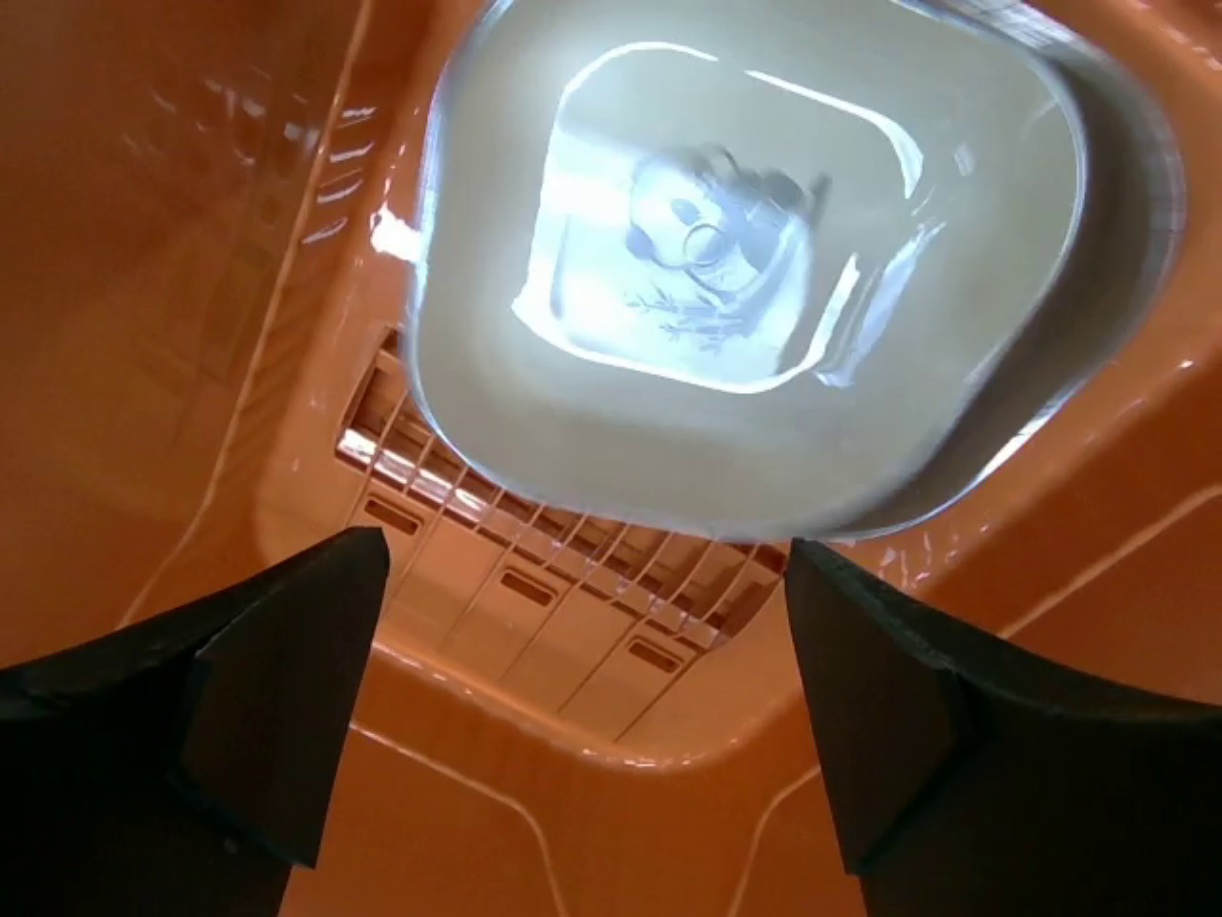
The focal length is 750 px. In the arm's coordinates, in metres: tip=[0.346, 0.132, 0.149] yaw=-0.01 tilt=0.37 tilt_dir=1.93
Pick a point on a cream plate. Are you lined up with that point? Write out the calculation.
Cream plate: pixel (745, 249)
Spot straight below the gripper: (640, 346)
Error right in the picture ≈ 0.031 m
Error up in the picture ≈ 0.032 m
Picture right, in the arm's axes = (cos(yaw), sin(yaw)) = (cos(-0.01), sin(-0.01)) = (1.000, -0.010)
Picture up, in the arm's axes = (-sin(yaw), cos(yaw)) = (0.010, 1.000)
Move = error right × picture right + error up × picture up = 0.031 × (1.000, -0.010) + 0.032 × (0.010, 1.000) = (0.031, 0.032) m
New position = tip + move = (0.346, 0.132) + (0.031, 0.032) = (0.377, 0.164) m
Distance to move = √(0.031² + 0.032²) = 0.045 m
Lined up (within 0.02 m)? 0.045 ≥ 0.02, so no
